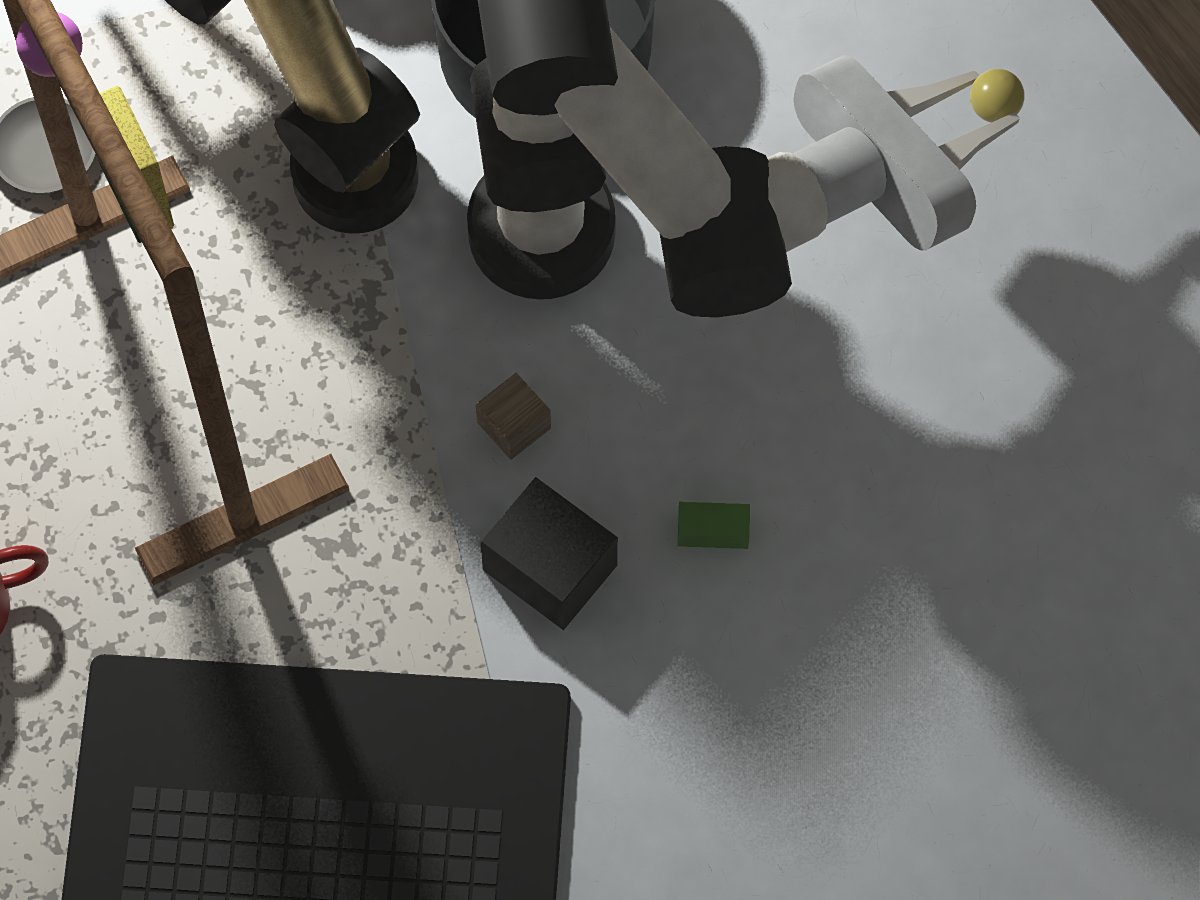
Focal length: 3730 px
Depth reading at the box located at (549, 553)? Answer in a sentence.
Along the camera's viewing axis, the box located at (549, 553) is 2.67 m out.
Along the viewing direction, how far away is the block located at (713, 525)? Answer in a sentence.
In this image, the depth of the block located at (713, 525) is roughly 2.72 m.
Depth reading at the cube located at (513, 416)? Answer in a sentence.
Seen from the camera, the cube located at (513, 416) lies at a depth of 2.74 m.
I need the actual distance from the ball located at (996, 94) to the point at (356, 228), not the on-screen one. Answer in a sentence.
The point at (356, 228) lies at a distance from the ball located at (996, 94) of about 0.49 m.
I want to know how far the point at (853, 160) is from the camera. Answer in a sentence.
In camera coordinates, the point at (853, 160) has a depth of 2.63 m.
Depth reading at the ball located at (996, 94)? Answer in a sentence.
The camera is separated from the ball located at (996, 94) by 2.70 m.
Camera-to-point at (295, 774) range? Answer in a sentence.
Looking through the camera, the point at (295, 774) is about 2.67 m away.
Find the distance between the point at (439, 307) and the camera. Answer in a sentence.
The point at (439, 307) lies at roughly 2.81 m from the camera.
